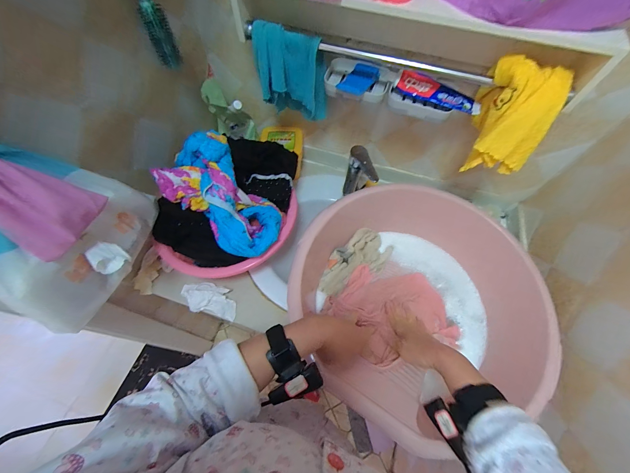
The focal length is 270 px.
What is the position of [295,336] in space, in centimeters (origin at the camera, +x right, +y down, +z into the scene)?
(-2.5, 12.9, 34.6)

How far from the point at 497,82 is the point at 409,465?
3.862 ft

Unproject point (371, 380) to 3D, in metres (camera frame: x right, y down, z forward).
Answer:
(0.093, 0.236, 0.440)

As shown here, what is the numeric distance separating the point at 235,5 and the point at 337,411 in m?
1.37

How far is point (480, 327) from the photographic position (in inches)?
22.70

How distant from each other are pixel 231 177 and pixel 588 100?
68.7 centimetres

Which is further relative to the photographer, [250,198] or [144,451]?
[250,198]

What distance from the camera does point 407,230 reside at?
62.9cm

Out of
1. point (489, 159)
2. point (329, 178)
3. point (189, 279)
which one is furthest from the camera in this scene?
point (329, 178)

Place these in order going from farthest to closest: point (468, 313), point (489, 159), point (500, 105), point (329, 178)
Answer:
point (329, 178) → point (468, 313) → point (489, 159) → point (500, 105)

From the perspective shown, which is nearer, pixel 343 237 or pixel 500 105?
pixel 500 105

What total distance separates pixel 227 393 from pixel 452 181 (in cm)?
74.6

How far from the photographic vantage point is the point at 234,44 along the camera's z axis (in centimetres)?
61.6

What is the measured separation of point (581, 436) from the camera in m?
0.42

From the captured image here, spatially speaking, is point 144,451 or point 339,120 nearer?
point 144,451

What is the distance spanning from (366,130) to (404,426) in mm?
647

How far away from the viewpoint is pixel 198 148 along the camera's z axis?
0.49 m

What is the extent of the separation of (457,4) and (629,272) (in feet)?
1.61

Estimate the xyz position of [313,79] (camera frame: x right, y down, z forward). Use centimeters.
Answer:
(-0.2, -31.6, 53.9)

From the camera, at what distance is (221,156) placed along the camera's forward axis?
496 mm

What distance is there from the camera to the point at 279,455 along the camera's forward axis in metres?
0.23

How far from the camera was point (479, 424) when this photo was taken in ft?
1.04

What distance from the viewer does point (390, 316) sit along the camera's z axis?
0.51 m
